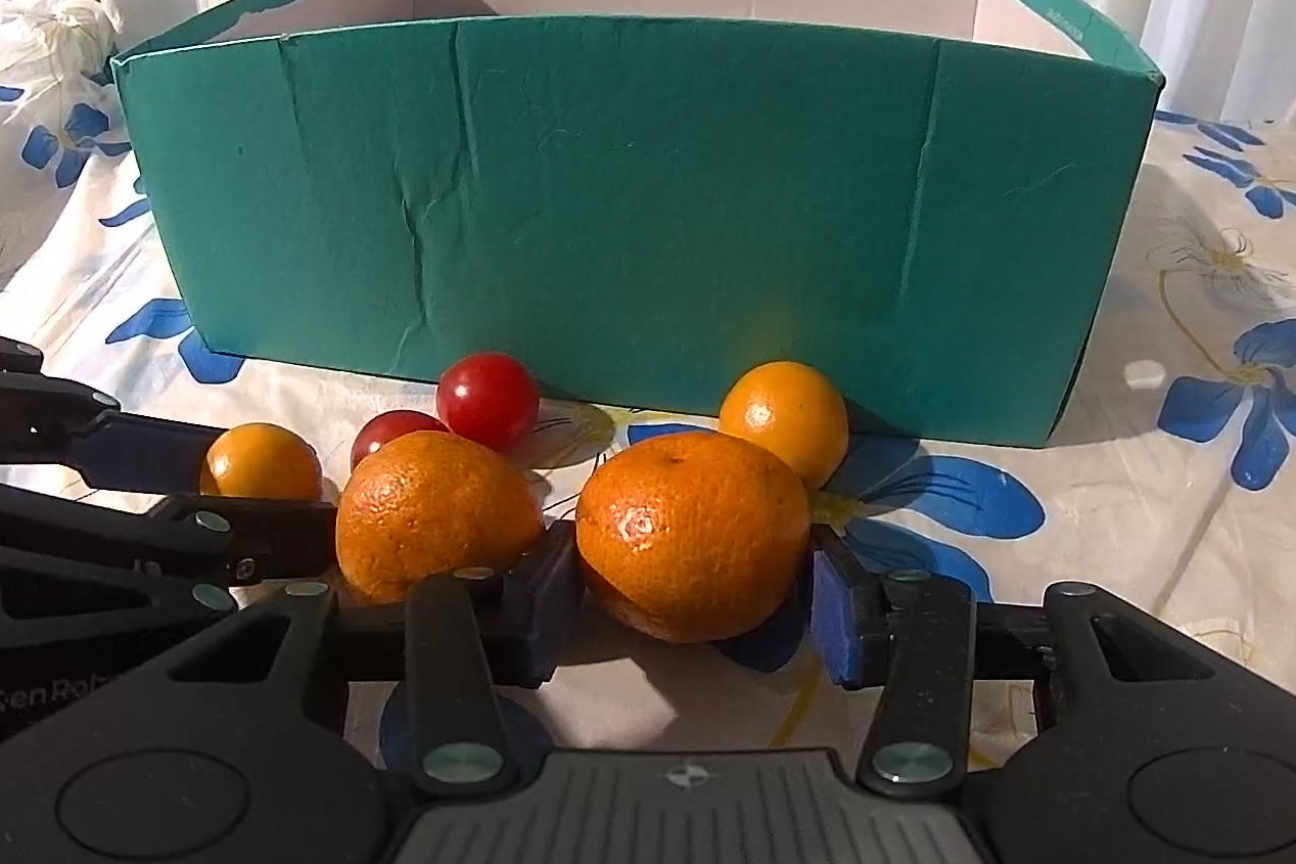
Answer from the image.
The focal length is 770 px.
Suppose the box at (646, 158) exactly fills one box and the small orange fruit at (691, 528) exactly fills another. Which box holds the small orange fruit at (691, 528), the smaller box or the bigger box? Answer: The smaller box
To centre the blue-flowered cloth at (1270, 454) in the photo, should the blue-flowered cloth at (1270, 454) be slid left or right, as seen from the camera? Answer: Left
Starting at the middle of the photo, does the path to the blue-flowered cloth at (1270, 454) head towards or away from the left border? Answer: Away from
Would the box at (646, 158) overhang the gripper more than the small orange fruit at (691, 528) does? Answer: Yes
